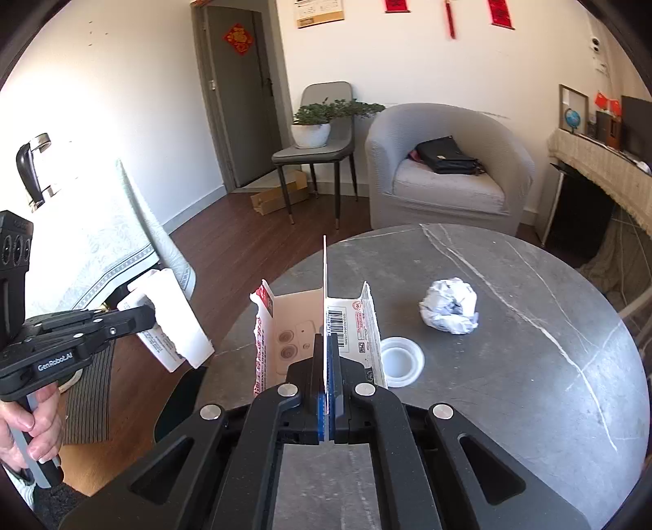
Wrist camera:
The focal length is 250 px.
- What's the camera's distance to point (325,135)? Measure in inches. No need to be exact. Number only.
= 49
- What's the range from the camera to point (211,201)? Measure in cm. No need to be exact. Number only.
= 206
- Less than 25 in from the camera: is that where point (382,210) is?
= no
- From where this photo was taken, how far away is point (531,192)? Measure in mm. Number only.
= 1118
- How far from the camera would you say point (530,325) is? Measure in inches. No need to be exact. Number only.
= 7
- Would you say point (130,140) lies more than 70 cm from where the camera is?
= yes
